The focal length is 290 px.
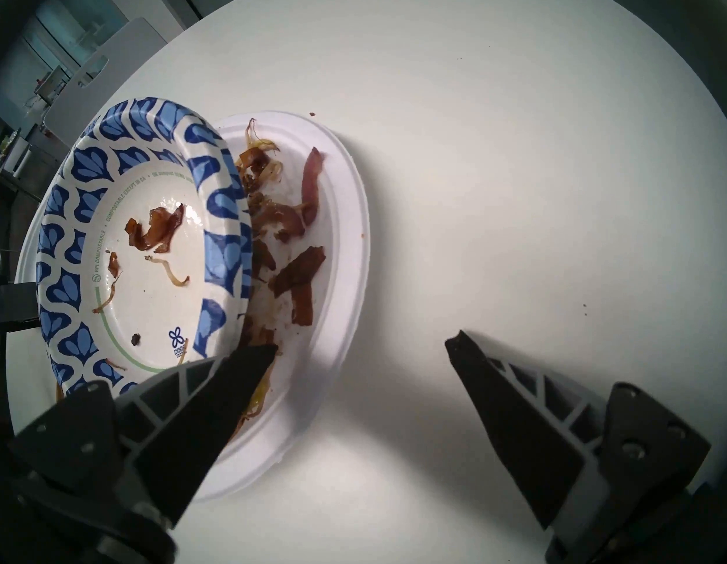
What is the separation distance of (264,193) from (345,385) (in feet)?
0.438

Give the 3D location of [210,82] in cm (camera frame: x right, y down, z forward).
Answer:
(-17.5, -22.7, 28.1)

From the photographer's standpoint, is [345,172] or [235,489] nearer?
[235,489]

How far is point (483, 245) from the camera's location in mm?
139

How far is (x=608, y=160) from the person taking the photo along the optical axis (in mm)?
134

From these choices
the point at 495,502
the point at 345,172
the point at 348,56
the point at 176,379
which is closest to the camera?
the point at 176,379

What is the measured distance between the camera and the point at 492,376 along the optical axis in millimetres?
83

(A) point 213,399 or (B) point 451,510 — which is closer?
(A) point 213,399

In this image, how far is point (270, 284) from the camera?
0.159 m

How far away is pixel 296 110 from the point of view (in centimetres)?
21.4

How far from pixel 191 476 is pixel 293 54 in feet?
1.102

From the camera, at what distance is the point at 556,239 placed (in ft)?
0.425

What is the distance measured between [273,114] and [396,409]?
0.199 metres

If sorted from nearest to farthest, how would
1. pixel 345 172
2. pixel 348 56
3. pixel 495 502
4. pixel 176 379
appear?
pixel 176 379, pixel 495 502, pixel 345 172, pixel 348 56

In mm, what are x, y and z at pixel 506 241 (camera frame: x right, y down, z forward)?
(71, -20, 136)

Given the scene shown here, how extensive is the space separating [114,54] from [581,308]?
3.935ft

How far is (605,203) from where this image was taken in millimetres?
128

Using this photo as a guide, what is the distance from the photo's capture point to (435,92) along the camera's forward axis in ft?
0.598

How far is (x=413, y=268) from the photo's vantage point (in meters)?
0.144

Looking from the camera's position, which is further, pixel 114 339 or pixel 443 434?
pixel 114 339

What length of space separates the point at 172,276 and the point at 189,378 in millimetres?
110

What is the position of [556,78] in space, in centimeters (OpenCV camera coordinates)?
(13.3, -13.8, 16.1)

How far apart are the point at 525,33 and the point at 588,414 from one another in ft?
0.899
